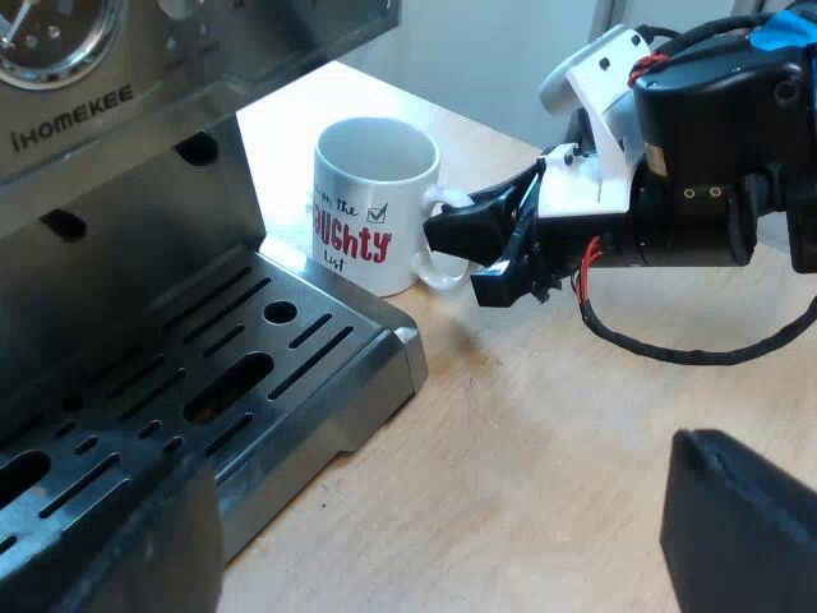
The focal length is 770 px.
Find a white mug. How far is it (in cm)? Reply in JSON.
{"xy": [373, 204], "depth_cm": 46.0}
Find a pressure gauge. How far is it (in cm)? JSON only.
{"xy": [51, 32], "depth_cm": 19.9}
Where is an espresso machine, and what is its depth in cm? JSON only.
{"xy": [89, 115], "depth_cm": 21.8}
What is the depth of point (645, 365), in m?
0.51
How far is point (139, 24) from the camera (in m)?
0.22
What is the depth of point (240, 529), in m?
0.36
